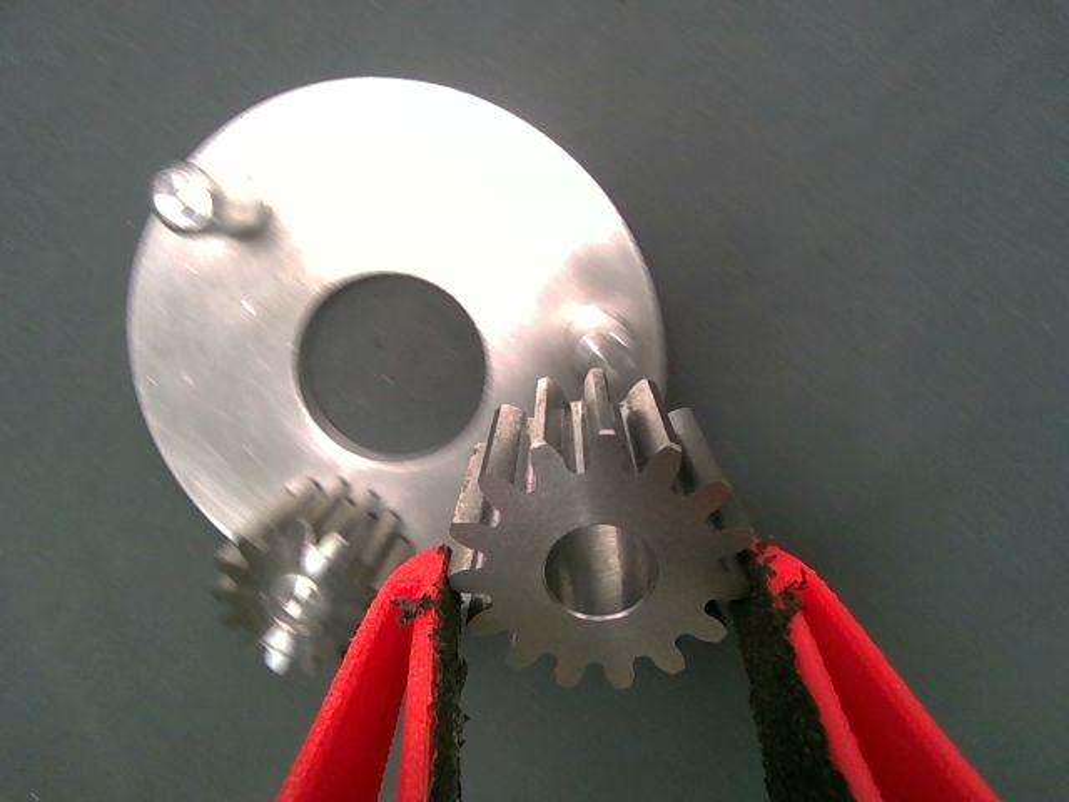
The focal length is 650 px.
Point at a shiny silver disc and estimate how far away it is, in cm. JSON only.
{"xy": [364, 176], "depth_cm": 15.0}
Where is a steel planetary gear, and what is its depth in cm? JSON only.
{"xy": [306, 568], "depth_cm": 15.0}
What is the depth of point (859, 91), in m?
0.15
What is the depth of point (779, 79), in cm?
14.7
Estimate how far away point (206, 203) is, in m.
0.13
